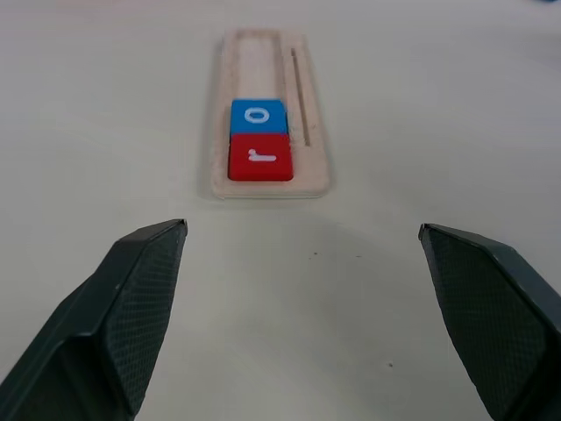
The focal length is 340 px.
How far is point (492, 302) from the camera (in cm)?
6.8
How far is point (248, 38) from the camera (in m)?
0.286
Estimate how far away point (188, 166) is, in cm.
20.0
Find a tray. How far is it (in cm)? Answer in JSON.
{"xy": [263, 60], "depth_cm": 26.4}
